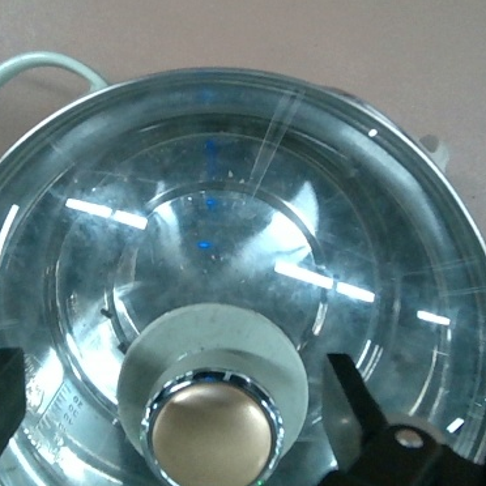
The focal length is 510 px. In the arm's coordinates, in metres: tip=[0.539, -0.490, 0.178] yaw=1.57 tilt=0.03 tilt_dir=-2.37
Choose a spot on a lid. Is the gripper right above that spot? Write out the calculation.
Lid: pixel (216, 248)
Going straight down, the gripper lands at: (174, 379)
Error right in the picture ≈ 0.014 m
Error up in the picture ≈ 0.016 m
Picture right, in the arm's axes = (cos(yaw), sin(yaw)) = (cos(1.57), sin(1.57)) = (0.001, 1.000)
Picture up, in the arm's axes = (-sin(yaw), cos(yaw)) = (-1.000, 0.001)
Move = error right × picture right + error up × picture up = 0.014 × (0.001, 1.000) + 0.016 × (-1.000, 0.001) = (-0.016, 0.014) m
Target = tip + move = (0.539, -0.490) + (-0.016, 0.014) = (0.523, -0.476) m
Distance to move = √((-0.016)² + 0.014²) = 0.021 m
Lined up (within 0.02 m)? 0.021 ≥ 0.02, so no
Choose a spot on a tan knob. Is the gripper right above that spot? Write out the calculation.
Tan knob: pixel (216, 433)
Going straight down, the gripper lands at: (174, 379)
Error right in the picture ≈ 0.013 m
Error up in the picture ≈ -0.011 m
Picture right, in the arm's axes = (cos(yaw), sin(yaw)) = (cos(1.57), sin(1.57)) = (0.001, 1.000)
Picture up, in the arm's axes = (-sin(yaw), cos(yaw)) = (-1.000, 0.001)
Move = error right × picture right + error up × picture up = 0.013 × (0.001, 1.000) + (-0.011) × (-1.000, 0.001) = (0.011, 0.013) m
Target = tip + move = (0.539, -0.490) + (0.011, 0.013) = (0.550, -0.477) m
Distance to move = √(0.011² + 0.013²) = 0.017 m
Lined up (within 0.02 m)? 0.017 < 0.02, so yes
